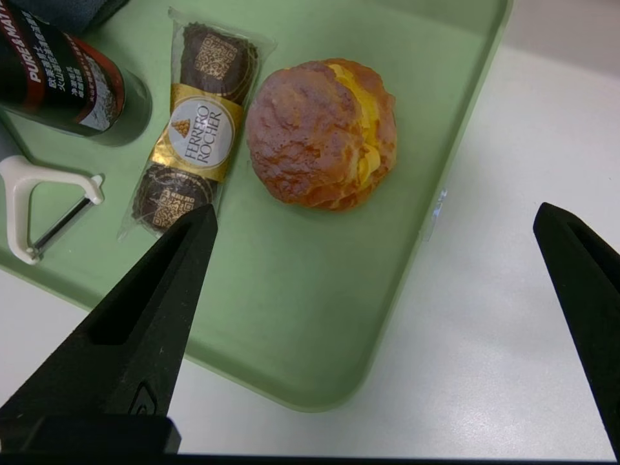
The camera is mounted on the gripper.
Query: How far does pixel (248, 410) lie from the point of view of this shot, in mm? A rough figure will do. Reply in plain English.
Result: Looks like 244 mm.
Query: does pixel (192, 225) exceed 50 mm in distance from the camera
Result: yep
Query: If I'm looking through this camera, how far away is pixel (168, 175), in mm? A rough figure will do. Reply in plain English.
Result: Estimated at 222 mm.
